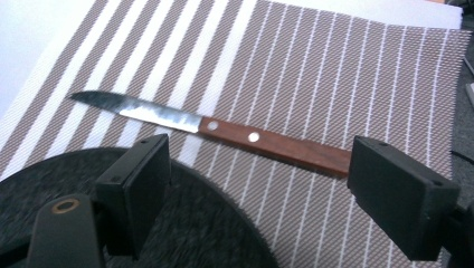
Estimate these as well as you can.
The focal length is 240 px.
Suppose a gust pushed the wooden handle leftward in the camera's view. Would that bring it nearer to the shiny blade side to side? yes
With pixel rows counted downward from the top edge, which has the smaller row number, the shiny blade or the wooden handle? the shiny blade
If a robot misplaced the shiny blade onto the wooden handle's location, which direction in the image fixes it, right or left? left
